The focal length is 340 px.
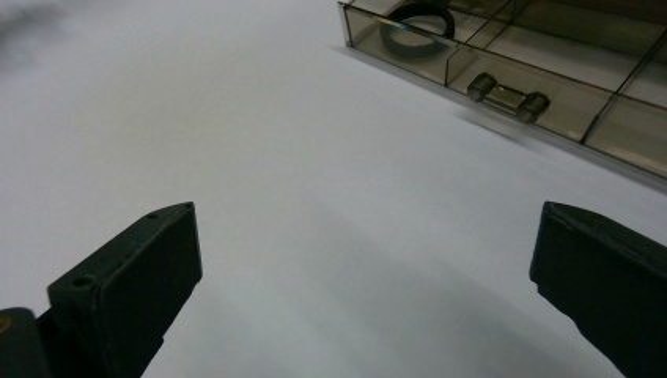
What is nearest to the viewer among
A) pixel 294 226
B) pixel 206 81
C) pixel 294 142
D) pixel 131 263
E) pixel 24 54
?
pixel 131 263

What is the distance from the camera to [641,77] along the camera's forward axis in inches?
6.58

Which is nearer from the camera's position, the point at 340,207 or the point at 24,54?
the point at 340,207

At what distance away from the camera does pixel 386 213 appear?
0.153m

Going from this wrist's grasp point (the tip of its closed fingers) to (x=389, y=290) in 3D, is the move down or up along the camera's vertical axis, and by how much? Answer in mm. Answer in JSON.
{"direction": "down", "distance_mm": 33}

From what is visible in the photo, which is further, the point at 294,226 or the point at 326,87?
the point at 326,87

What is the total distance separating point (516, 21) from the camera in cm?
20.7

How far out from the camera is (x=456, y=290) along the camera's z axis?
12.8cm

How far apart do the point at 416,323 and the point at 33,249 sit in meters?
0.197

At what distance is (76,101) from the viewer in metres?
0.257

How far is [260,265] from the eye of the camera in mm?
150

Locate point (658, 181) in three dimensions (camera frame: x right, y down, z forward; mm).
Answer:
(132, -3, 138)

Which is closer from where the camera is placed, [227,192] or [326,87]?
[227,192]

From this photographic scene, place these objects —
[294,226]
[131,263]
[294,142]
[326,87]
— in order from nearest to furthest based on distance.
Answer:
[131,263] < [294,226] < [294,142] < [326,87]

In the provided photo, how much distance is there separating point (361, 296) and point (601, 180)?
0.112 meters

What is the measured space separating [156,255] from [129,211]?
13.2 centimetres

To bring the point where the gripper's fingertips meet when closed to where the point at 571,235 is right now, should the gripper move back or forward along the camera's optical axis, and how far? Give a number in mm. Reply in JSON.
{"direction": "back", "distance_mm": 38}

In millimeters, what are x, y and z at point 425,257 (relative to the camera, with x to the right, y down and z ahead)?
(37, 28, 138)

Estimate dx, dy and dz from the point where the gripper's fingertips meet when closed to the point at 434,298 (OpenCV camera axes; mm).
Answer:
(30, 35, 16)

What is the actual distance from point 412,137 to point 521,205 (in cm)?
6.0

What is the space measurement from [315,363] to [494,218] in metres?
0.092

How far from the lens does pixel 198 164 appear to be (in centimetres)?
19.3

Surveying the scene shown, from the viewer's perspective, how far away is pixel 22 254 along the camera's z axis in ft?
0.586

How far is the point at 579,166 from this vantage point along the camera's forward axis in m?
0.149

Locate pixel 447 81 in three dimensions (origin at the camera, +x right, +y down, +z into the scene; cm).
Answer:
(6.2, -5.8, 18.5)

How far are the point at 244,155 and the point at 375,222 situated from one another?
0.278 feet

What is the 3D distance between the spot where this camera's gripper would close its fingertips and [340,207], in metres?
0.047
